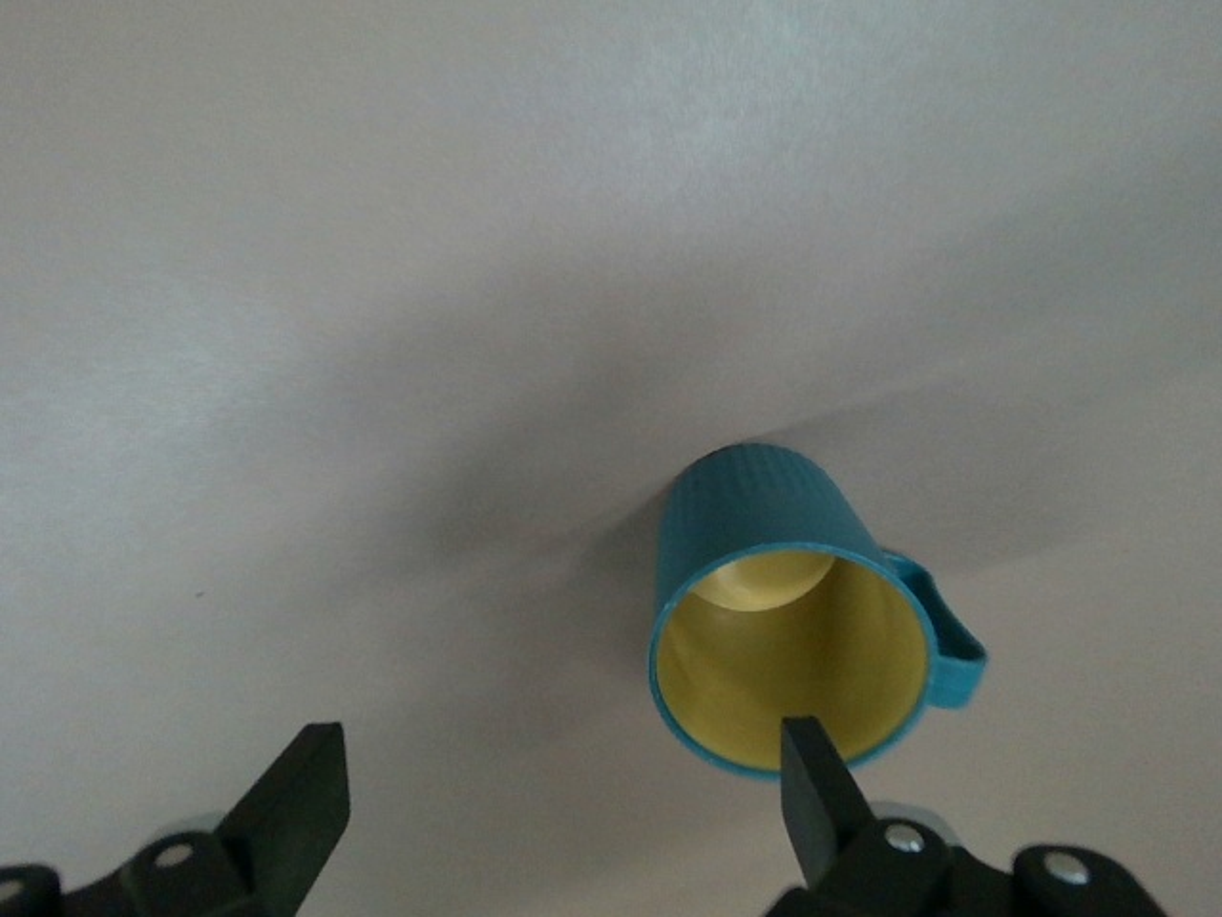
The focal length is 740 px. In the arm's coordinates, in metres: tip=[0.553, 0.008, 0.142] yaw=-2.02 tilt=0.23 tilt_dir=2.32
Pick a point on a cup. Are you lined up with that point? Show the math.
Cup: at (787, 612)
Going straight down, the gripper lands at: (615, 489)
Gap right in the image: about 0.073 m
Gap up in the image: about -0.052 m
Image right, in the arm's axes = (cos(yaw), sin(yaw)) = (cos(-2.02), sin(-2.02)) = (-0.434, -0.901)
Image up, in the arm's axes = (-sin(yaw), cos(yaw)) = (0.901, -0.434)
Move = gap right * image right + gap up * image up = 0.073 * (-0.434, -0.901) + (-0.052) * (0.901, -0.434) = (-0.079, -0.043) m
New position = tip + move = (0.553, 0.008) + (-0.079, -0.043) = (0.474, -0.035) m
Length of the move = sqrt((-0.079)^2 + (-0.043)^2) = 0.090 m
Lined up (within 0.02 m)? 0.090 >= 0.02, so no
